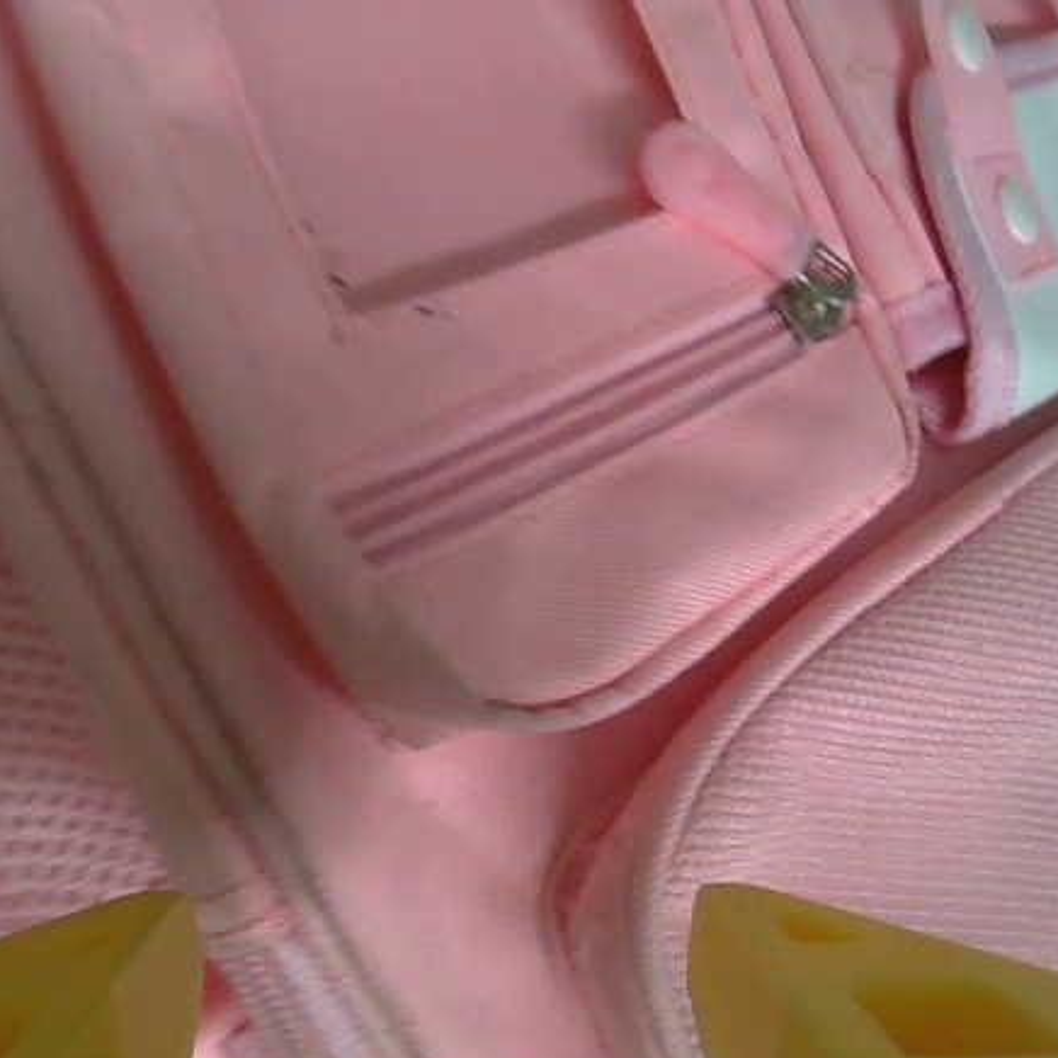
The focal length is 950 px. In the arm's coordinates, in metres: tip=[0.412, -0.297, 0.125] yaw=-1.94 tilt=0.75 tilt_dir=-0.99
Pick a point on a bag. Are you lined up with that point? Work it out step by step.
Bag: at (411, 374)
Going straight down, the gripper lands at: (401, 911)
Error right in the image ≈ 0.002 m
Error up in the image ≈ 0.062 m
Image right, in the arm's axes = (cos(yaw), sin(yaw)) = (cos(-1.94), sin(-1.94)) = (-0.361, -0.933)
Image up, in the arm's axes = (-sin(yaw), cos(yaw)) = (0.933, -0.361)
Move = error right × image right + error up × image up = 0.002 × (-0.361, -0.933) + 0.062 × (0.933, -0.361) = (0.057, -0.024) m
New position = tip + move = (0.412, -0.297) + (0.057, -0.024) = (0.469, -0.321) m
Distance to move = √(0.057² + (-0.024)²) = 0.062 m
Lined up (within 0.02 m)? 0.062 ≥ 0.02, so no
